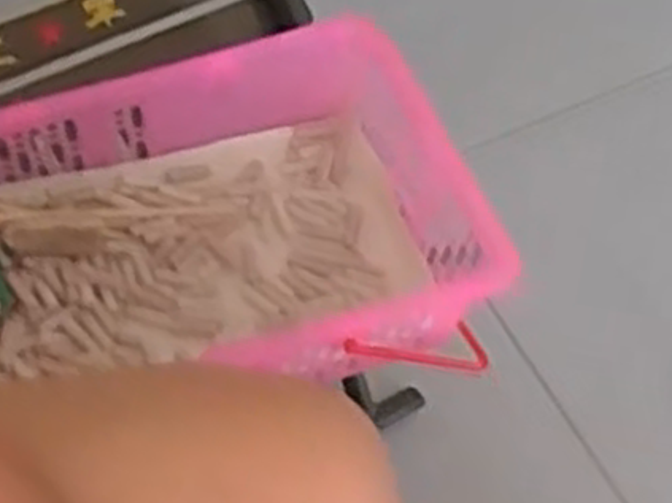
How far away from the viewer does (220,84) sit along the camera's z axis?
71.2 centimetres

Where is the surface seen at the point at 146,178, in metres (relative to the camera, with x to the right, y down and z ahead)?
(-0.117, -0.045, 0.729)

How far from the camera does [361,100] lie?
71.3cm

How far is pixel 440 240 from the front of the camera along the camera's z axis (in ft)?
2.357

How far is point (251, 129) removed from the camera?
28.84 inches

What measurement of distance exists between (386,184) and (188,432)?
0.352m

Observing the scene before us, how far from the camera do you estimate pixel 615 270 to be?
165.7cm

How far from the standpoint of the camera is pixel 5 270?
68.3 centimetres

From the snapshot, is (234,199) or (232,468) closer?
(232,468)

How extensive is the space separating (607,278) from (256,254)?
3.337ft

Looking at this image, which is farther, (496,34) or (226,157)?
(496,34)

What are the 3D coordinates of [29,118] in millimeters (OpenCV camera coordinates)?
(-176, -77, 674)

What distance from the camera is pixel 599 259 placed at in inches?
65.27

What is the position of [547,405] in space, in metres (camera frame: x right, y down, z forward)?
(0.175, 0.128, 1.016)

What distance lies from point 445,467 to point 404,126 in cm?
40.5

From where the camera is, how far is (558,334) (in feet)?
5.440

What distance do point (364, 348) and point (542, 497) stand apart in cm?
44.0

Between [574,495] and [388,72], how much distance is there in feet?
1.482

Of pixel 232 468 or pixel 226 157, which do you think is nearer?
pixel 232 468

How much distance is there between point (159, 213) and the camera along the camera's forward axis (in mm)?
725

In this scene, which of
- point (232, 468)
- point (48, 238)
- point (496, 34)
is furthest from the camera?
point (496, 34)

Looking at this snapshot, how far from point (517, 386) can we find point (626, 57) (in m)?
0.725

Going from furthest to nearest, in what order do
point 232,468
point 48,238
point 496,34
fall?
point 496,34 > point 48,238 > point 232,468
